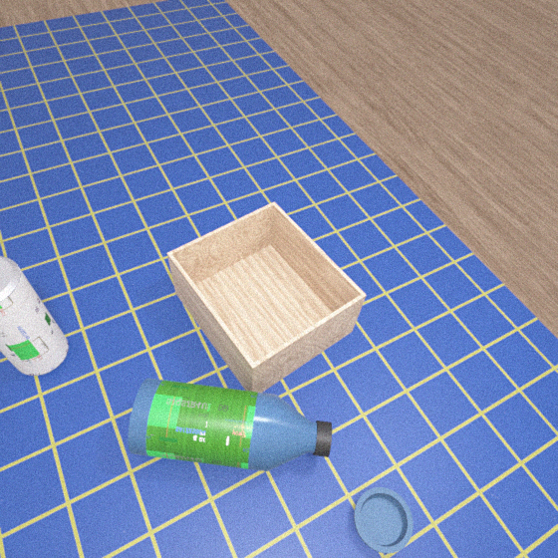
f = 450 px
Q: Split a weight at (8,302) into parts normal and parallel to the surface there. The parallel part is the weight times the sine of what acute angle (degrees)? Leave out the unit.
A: 89
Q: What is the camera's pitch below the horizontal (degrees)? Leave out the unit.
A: 54
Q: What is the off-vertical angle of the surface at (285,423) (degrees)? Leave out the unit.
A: 59
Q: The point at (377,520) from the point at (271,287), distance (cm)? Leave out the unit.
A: 26.3
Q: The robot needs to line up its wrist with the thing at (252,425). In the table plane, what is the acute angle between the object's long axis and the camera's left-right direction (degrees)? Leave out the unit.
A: 6
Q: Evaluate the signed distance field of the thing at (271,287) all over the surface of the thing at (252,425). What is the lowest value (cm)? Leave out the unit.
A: 0.7
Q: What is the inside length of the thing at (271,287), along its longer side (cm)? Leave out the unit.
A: 14.9
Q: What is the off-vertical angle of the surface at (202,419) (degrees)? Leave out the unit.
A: 77
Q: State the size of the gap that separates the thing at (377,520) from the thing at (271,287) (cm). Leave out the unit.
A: 13.2
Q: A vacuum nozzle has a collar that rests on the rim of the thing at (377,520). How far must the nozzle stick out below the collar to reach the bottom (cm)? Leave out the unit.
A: 1.0
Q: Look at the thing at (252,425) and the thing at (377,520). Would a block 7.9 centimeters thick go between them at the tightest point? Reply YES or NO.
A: NO
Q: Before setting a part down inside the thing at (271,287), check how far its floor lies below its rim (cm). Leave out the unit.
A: 7.1
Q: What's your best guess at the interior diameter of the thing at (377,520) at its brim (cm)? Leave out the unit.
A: 4.1
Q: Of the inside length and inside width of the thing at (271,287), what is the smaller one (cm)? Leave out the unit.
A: 13.0
